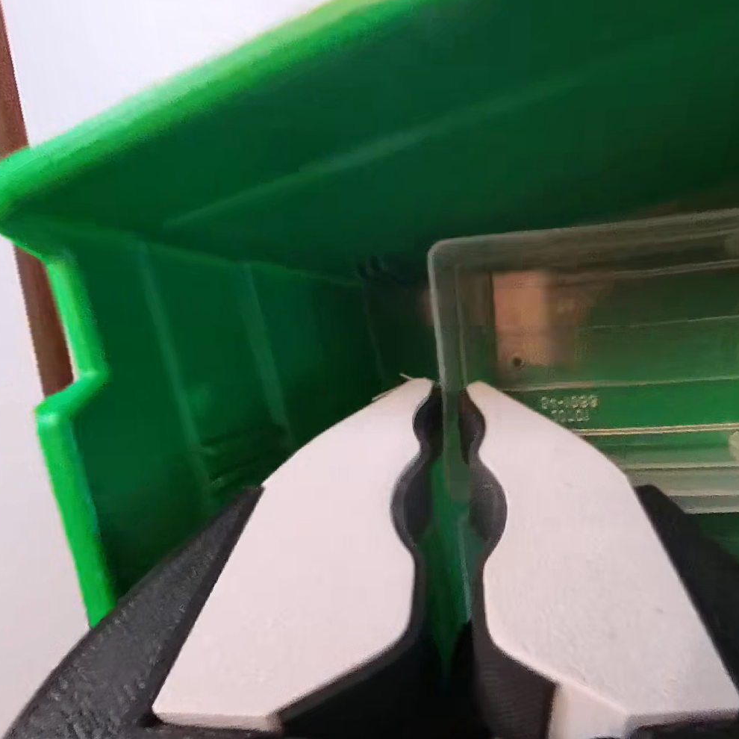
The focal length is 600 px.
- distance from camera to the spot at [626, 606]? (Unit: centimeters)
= 6.8
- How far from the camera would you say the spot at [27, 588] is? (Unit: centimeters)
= 24.7
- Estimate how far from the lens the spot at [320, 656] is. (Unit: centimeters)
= 6.7
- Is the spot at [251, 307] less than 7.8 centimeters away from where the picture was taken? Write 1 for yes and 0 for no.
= 0
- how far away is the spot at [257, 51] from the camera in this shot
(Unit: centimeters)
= 8.1
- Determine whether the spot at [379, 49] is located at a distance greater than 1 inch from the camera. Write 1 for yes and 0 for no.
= 1
